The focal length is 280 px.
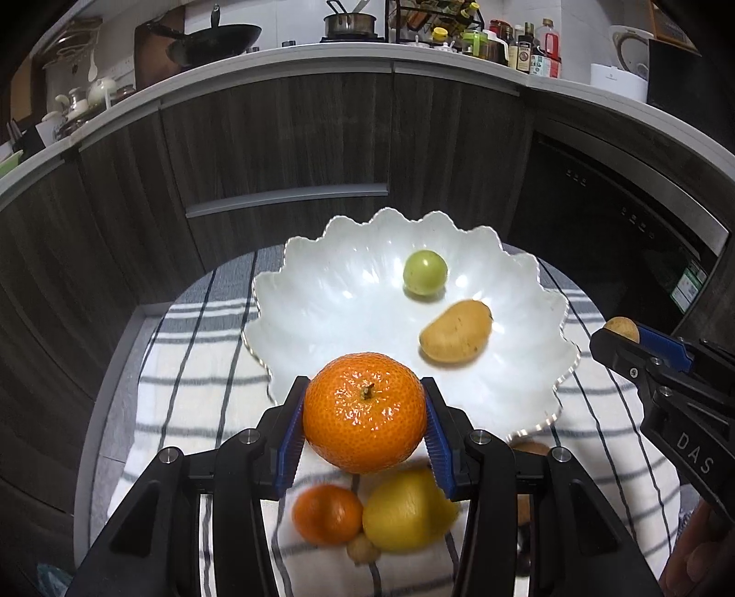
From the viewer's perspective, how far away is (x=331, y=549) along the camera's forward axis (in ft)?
0.468

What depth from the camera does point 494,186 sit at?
2.387 feet

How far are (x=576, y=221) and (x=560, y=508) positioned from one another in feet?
2.268

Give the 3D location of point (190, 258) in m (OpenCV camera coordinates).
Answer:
(-0.560, -0.171, 0.776)

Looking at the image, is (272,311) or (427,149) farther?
(427,149)

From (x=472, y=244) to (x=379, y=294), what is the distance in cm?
12.6

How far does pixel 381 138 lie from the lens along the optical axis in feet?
2.011

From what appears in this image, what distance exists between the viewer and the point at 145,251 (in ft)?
2.349

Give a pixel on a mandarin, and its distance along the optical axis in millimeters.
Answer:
(364, 412), 86 millimeters

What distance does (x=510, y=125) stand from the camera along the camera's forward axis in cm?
58.3

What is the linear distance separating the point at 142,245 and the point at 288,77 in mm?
680

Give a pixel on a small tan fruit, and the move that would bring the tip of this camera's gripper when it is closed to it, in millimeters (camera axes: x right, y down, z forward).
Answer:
(364, 549), offset (0, 113, 0)

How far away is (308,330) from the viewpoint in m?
0.265

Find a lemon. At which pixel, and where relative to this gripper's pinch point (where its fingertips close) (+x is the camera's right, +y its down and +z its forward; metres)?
[407,509], offset (0.024, 0.075, -0.002)

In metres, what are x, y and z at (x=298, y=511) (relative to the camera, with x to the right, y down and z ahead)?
(-0.041, 0.124, 0.140)

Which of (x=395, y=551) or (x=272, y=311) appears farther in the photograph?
(x=272, y=311)

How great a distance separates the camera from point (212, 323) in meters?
0.289

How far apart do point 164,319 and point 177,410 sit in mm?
138

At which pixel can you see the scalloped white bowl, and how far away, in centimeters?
(294, 317), 25.9 centimeters

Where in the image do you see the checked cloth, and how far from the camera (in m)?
(193, 349), 0.263 m

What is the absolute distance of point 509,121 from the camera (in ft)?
1.880

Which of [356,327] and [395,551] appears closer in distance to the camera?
[395,551]
